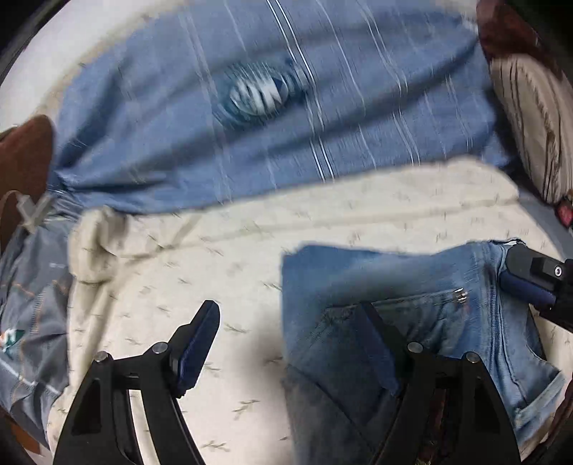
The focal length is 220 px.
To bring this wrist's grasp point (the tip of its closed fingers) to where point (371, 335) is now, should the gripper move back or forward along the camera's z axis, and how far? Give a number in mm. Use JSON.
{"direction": "back", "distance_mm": 40}

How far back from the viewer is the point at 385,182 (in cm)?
28.9

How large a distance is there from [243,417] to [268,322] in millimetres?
92

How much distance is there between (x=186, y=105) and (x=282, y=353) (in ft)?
1.255

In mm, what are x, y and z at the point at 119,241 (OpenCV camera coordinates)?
(-280, -7, 292)

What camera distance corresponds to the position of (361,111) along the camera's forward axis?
0.276 metres

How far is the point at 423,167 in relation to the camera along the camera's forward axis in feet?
0.974

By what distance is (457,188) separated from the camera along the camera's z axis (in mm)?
247

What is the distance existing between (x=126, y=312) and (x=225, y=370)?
0.580 ft

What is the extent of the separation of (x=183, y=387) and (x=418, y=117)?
0.445 m

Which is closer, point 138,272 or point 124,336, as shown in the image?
point 124,336

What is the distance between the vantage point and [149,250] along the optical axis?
295 millimetres

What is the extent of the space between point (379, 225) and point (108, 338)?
1.270 ft

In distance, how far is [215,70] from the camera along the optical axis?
10.37 inches

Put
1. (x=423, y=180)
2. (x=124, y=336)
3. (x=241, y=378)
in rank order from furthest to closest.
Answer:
(x=423, y=180)
(x=124, y=336)
(x=241, y=378)

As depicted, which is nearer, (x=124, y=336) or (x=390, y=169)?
(x=124, y=336)

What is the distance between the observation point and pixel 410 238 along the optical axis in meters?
0.224

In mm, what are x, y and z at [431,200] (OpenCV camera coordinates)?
(198, -62, 248)

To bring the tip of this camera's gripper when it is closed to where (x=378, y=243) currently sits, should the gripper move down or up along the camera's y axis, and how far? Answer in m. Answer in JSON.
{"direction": "up", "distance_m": 0.037}

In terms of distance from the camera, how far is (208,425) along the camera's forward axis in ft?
0.439

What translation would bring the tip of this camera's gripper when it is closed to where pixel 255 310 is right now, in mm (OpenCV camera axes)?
(-29, 28, 75)

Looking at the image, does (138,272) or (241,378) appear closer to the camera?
(241,378)

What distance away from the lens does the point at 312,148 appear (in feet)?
1.015

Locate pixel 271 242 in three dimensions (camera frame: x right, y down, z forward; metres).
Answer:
(-0.017, -0.005, 0.264)

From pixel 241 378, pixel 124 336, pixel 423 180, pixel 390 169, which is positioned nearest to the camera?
pixel 241 378

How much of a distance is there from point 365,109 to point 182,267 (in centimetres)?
35.5

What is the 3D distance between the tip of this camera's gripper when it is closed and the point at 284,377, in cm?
7.7
